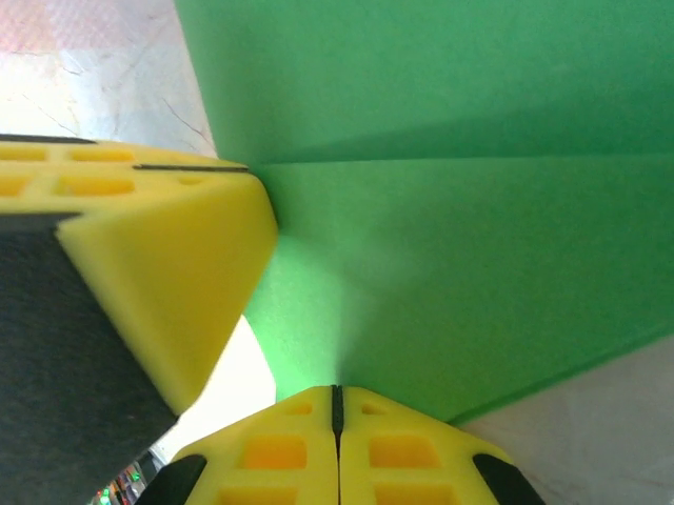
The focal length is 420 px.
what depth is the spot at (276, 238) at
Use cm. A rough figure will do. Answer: Roughly 8 cm.
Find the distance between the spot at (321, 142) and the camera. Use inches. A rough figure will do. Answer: About 3 in.
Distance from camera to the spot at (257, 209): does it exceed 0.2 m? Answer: Nope
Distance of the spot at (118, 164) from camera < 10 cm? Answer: Yep
